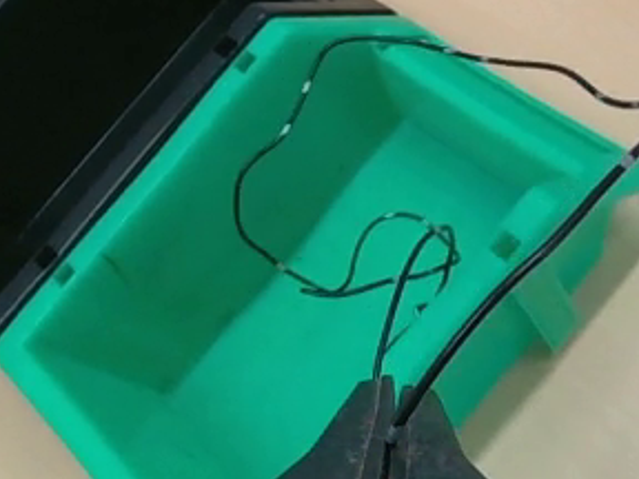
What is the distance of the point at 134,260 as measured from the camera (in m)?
0.288

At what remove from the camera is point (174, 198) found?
0.942 feet

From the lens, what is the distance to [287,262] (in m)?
0.341

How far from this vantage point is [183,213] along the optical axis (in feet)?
0.964

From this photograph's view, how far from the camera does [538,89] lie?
12.85 inches

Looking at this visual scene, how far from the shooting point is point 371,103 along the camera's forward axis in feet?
1.066

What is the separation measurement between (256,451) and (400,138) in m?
0.131

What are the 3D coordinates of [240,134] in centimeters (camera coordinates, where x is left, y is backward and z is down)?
(2.5, -29.2, -3.4)

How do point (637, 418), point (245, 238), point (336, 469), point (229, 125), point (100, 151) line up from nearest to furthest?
1. point (336, 469)
2. point (637, 418)
3. point (229, 125)
4. point (245, 238)
5. point (100, 151)

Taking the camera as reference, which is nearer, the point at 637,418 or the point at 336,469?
the point at 336,469

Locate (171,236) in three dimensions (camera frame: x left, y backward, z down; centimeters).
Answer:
(4.8, -29.6, -0.1)

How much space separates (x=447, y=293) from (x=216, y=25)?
0.223 meters

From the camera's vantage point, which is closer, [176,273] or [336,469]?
[336,469]

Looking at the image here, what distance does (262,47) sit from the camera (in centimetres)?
28.5

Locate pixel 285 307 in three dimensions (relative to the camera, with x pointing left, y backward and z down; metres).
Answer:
(0.012, -0.334, 0.026)

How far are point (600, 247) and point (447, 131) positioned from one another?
7.1 centimetres

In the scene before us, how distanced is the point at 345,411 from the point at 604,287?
0.603 feet

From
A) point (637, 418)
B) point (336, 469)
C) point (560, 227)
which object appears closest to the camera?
point (336, 469)

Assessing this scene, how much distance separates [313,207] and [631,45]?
0.438 ft

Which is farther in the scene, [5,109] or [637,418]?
[5,109]

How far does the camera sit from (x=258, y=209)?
0.316 m

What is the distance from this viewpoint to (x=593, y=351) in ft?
0.914

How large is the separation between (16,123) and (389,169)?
15.7 cm
